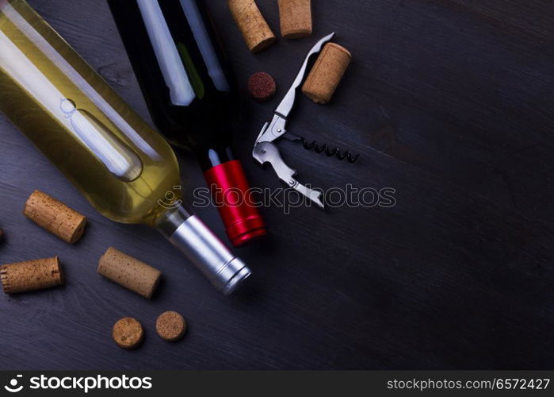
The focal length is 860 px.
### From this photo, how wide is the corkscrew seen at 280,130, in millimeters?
72

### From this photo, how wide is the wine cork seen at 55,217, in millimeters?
22

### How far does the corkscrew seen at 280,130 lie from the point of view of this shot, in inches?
24.7

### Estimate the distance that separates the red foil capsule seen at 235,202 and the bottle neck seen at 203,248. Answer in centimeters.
3.6

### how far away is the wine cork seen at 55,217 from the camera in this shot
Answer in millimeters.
623

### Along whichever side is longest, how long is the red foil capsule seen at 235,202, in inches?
2.1

